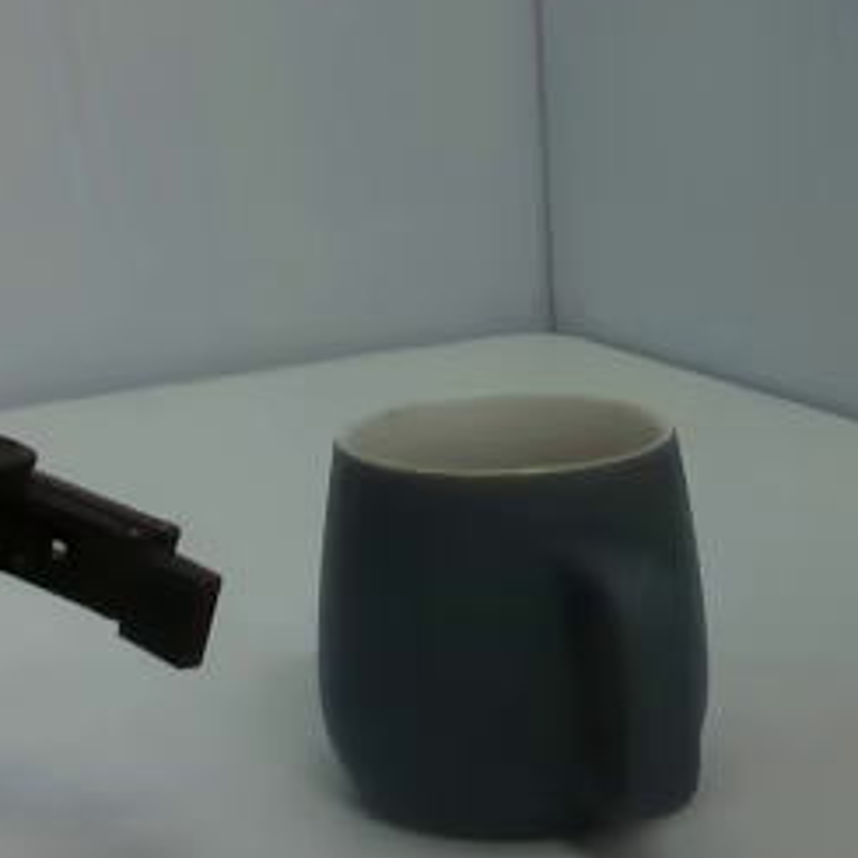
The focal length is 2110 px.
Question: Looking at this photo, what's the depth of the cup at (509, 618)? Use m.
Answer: Depth: 0.461 m.

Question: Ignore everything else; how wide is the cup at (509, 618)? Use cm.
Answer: Probably around 8.9 cm.

